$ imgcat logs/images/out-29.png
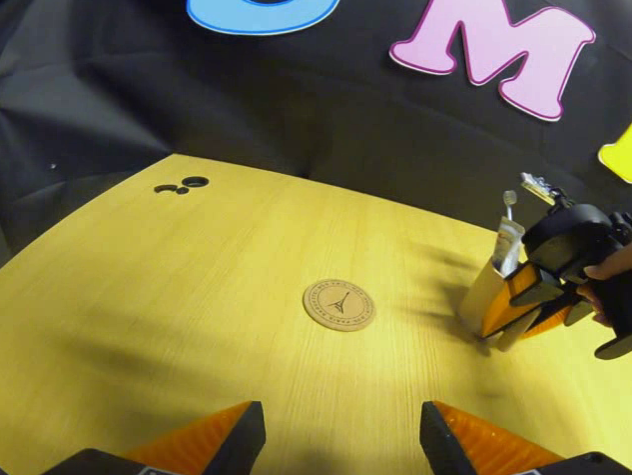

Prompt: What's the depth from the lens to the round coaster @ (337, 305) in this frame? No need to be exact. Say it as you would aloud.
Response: Thirty-seven centimetres

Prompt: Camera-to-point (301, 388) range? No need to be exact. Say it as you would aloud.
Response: Twenty-six centimetres

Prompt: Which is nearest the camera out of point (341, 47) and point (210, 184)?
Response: Point (341, 47)

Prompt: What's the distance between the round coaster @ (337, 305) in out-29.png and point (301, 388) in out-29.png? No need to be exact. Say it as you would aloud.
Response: Thirteen centimetres

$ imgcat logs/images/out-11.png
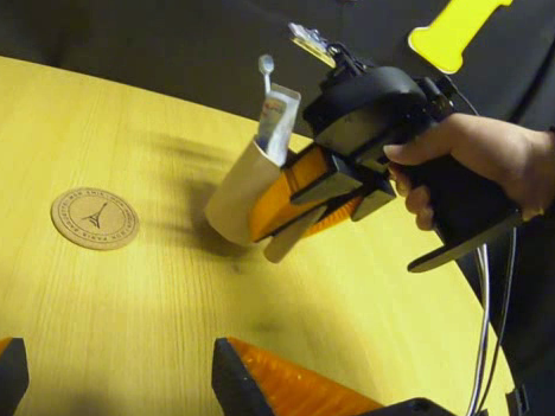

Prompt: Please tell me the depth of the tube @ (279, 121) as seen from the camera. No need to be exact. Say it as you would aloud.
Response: Thirty-four centimetres

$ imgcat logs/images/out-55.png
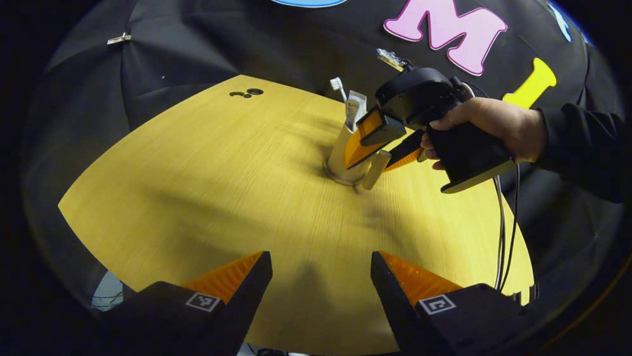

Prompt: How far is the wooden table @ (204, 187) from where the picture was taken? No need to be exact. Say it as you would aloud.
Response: Twenty-eight centimetres

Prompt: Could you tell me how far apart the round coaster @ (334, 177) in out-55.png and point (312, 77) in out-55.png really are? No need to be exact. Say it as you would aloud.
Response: Forty-four centimetres

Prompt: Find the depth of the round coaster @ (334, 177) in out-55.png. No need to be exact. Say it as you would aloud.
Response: Thirty-seven centimetres

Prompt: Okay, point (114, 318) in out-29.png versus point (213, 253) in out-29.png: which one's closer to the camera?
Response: Point (114, 318) in out-29.png

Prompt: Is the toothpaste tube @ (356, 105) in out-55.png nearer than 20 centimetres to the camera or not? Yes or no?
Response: No

